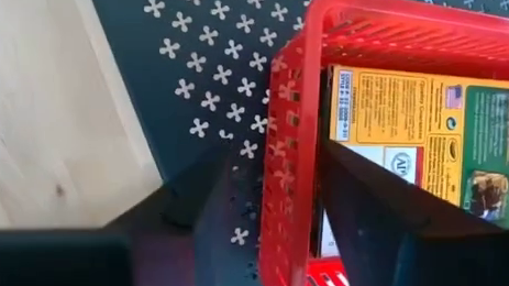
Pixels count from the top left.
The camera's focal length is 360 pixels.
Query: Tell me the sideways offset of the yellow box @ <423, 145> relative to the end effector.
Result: Right 5.8 cm
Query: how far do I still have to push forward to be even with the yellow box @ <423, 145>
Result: 2.6 cm
